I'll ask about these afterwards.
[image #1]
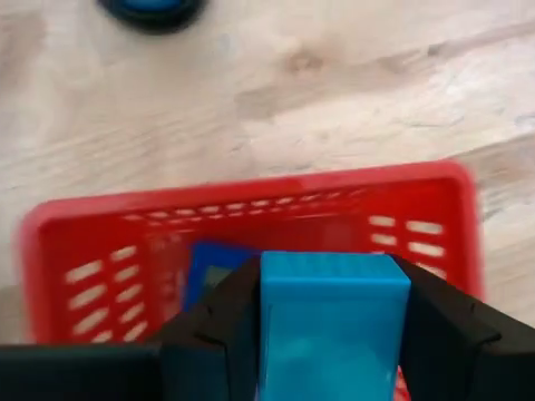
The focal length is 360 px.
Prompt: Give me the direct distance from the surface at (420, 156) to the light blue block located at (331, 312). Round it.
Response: about 4 in

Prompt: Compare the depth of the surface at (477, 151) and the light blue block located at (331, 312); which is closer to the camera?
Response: the light blue block located at (331, 312)

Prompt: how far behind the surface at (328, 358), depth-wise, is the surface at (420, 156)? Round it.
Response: about 3 in

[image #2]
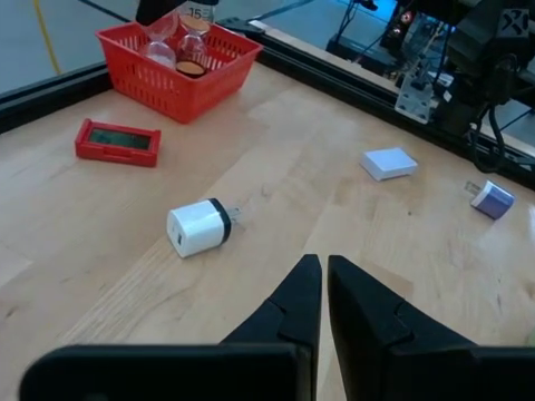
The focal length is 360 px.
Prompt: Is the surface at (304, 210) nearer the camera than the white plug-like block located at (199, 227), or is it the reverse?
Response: the white plug-like block located at (199, 227)

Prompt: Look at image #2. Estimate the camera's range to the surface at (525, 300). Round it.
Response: about 12 in

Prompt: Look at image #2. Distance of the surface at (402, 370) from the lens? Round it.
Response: about 2 in

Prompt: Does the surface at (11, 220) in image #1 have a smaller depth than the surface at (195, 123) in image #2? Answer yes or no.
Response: yes

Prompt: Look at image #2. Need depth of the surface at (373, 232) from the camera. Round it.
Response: about 13 in

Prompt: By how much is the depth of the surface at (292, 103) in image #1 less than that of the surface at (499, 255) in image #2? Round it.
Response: 8 in

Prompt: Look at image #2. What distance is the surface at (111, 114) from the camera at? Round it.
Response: about 14 in

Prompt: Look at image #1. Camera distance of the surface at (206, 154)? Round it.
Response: about 6 in

